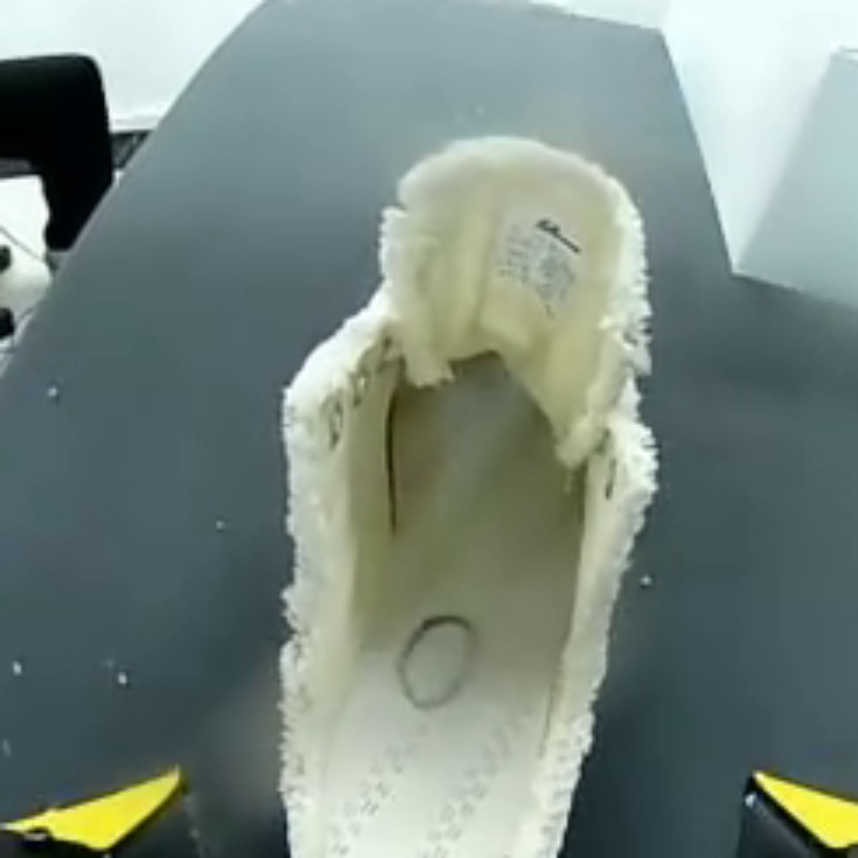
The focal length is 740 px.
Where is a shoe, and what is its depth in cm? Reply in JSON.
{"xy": [453, 576], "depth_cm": 23.1}
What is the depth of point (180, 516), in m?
0.252
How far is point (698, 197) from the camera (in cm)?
39.4
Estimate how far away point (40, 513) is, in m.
0.246
